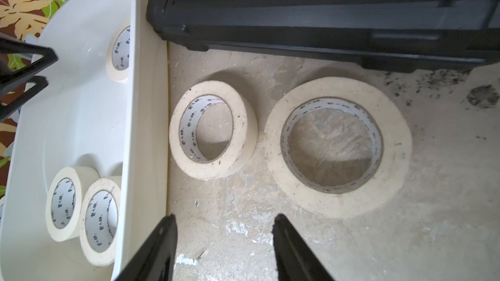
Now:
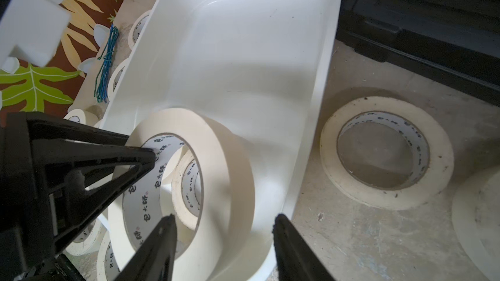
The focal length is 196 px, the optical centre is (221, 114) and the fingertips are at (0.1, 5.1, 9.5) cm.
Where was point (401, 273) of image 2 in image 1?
[253, 223]
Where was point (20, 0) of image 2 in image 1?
out of view
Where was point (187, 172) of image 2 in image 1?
[90, 213]
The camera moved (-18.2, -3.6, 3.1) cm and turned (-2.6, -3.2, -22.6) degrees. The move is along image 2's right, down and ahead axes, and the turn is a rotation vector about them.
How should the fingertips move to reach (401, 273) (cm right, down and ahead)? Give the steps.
Match in image 1: (253, 223)
Lens distortion: small
With the camera's turn undone = (253, 223) rotated by (2.6, 3.2, 22.6) degrees = (221, 218)
Shift in x = 221 - 401 = -180 px
Pixels from centre = 221 - 221 = 0 px
Depth = (focal length * move right - pixels from centre * move ahead) / shift = (196 * (-18.2) - 0 * 3.1) / (-180) = (-3567.2 - 0) / (-180) = -3567.2 / (-180) = 19.8 cm
Right of the camera ≈ 18.2 cm
Down from the camera ≈ 15.0 cm
From the fingertips = (right, down, depth) - fingertips = (18.2, 15.0, 19.8) - (0.1, 5.1, 9.5) = (18.1, 9.9, 10.3) cm
Between the fingers? no
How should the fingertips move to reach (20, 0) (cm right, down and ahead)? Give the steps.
Match in image 1: out of view, so can't triangulate
Estimated depth ≈ 8.6 cm
Right of the camera ≈ -8.9 cm
Down from the camera ≈ -4.7 cm
From the fingertips = (right, down, depth) - fingertips = (-8.9, -4.7, 8.6) - (0.1, 5.1, 9.5) = (-9.0, -9.8, -0.9) cm
Between the fingers? no
